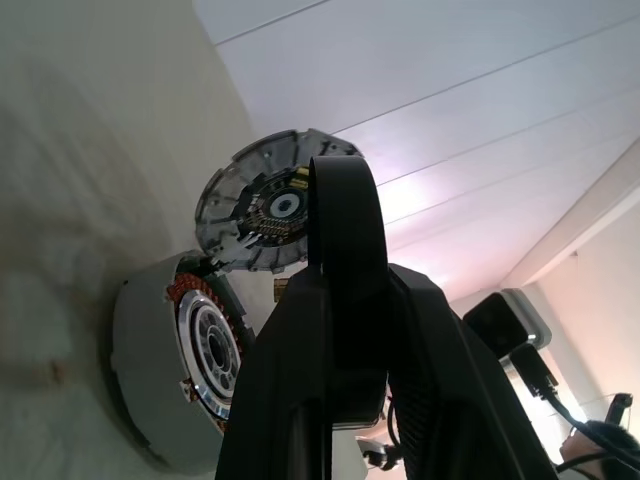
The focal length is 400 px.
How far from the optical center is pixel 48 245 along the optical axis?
12.8 cm

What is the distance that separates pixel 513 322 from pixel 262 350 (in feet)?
0.833

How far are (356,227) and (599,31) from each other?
1010mm

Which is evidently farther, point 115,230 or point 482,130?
point 482,130

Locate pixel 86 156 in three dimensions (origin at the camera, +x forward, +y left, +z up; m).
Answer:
(0.167, 0.099, 0.037)

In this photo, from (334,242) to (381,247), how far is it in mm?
10

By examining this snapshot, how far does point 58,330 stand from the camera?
0.121 metres

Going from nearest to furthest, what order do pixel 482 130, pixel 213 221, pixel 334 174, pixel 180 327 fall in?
pixel 334 174, pixel 180 327, pixel 213 221, pixel 482 130

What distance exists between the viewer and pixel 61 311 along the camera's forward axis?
0.411 feet

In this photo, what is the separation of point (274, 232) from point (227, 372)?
2.75 inches

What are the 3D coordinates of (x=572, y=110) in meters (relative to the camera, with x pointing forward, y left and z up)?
(0.984, -0.652, 0.339)

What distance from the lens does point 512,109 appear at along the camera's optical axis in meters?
0.910

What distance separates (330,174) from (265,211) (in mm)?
94

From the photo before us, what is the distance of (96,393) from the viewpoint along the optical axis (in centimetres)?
13.0

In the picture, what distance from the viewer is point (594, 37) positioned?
2.640 ft

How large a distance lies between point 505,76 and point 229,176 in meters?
0.845

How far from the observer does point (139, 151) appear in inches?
8.57

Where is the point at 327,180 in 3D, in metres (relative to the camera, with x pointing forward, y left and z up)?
(0.095, -0.002, 0.015)

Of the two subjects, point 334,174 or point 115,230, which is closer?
point 334,174

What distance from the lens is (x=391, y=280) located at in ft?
0.279

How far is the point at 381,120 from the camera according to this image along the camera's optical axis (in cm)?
81.1

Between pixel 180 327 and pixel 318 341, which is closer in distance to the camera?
pixel 318 341

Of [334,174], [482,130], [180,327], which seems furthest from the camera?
[482,130]
